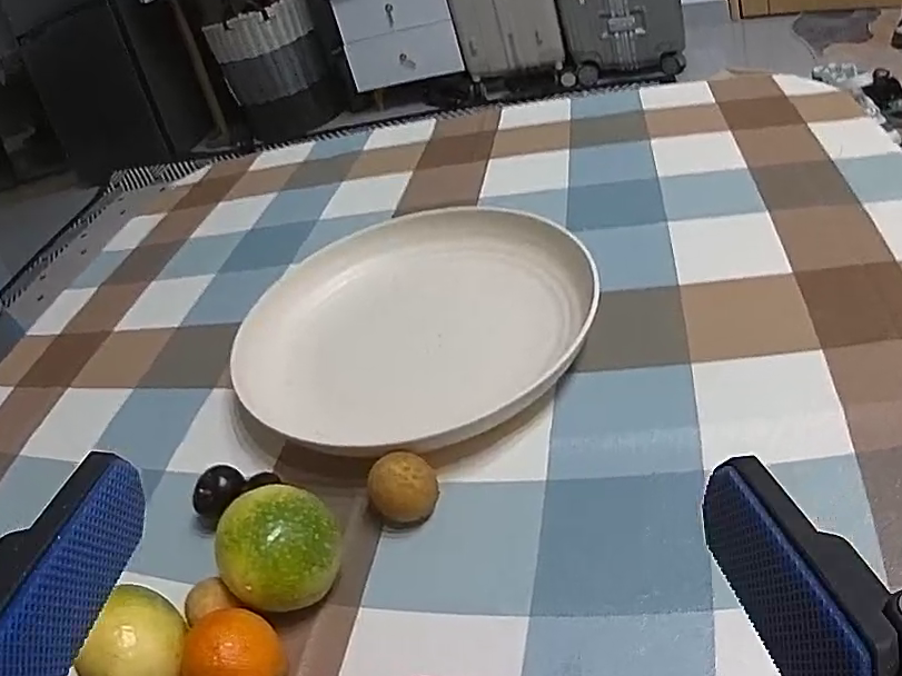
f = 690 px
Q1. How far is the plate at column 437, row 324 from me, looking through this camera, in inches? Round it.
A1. about 15 inches

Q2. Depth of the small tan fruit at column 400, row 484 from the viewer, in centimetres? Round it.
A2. about 26 centimetres

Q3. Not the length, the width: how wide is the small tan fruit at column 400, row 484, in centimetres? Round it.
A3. about 3 centimetres

